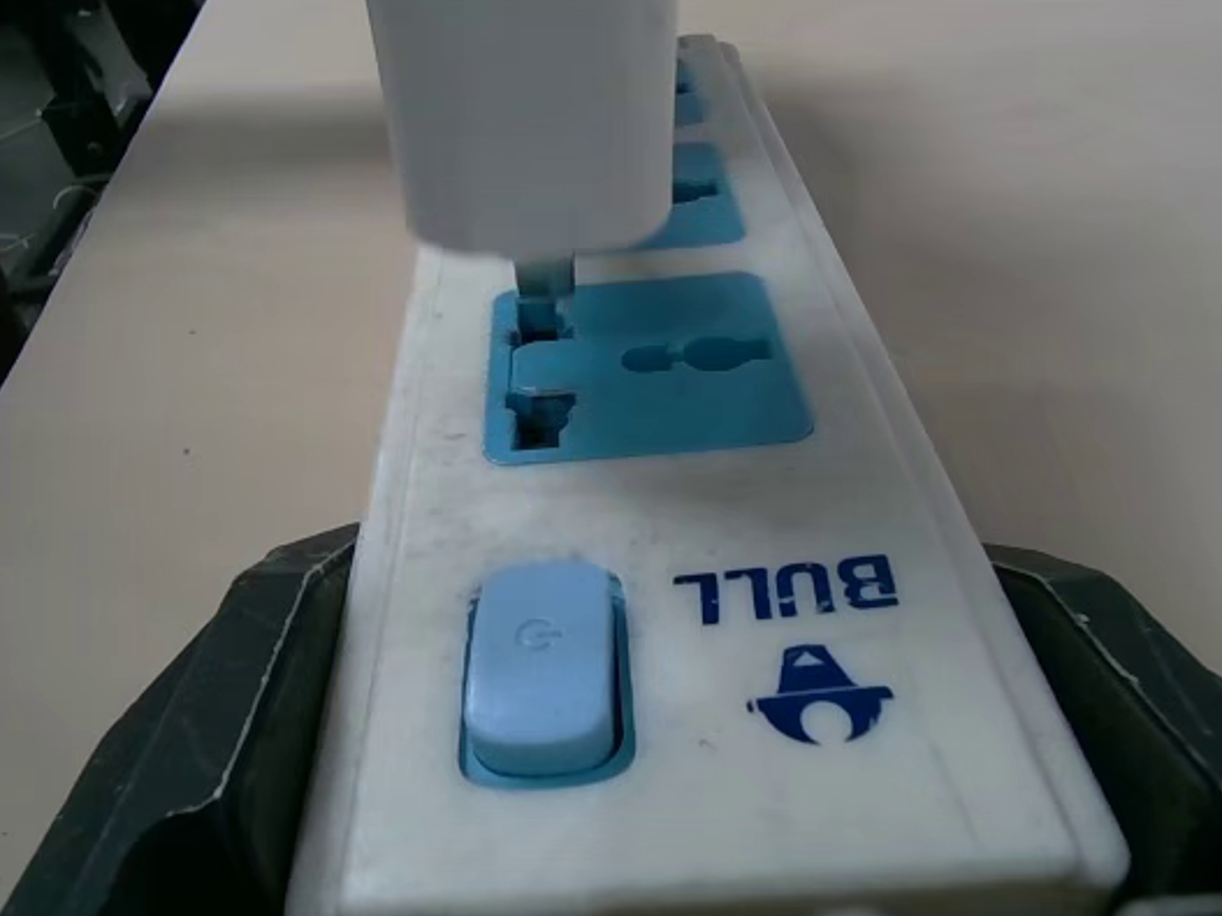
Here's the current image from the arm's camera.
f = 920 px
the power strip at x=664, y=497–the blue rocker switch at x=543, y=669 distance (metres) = 0.021
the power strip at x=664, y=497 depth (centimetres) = 8.0
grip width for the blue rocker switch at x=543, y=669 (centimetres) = 1.1
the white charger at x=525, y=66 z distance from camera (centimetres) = 6.5
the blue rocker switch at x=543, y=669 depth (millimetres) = 66
